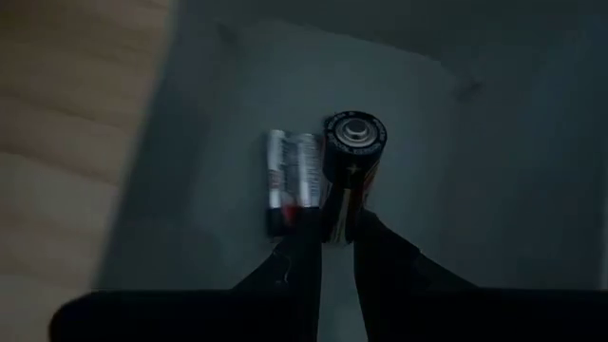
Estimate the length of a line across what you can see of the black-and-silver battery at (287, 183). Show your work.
Actual size: about 2.4 cm
Edges: (268, 183), (320, 184)
Size in pixels = sqrt((320 - 268)^2 + (184 - 183)^2) = 52 px
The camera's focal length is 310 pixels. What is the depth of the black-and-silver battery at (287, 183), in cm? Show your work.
Distance = focal length * actual size / size in pixels = 310 * 2.4 / 52 = 14.3 cm
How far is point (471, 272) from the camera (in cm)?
14.4
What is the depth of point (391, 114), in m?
0.159
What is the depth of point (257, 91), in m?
0.160
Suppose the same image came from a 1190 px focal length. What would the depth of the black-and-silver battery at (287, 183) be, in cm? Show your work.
Distance = focal length * actual size / size in pixels = 1190 * 2.4 / 52 = 54.9 cm
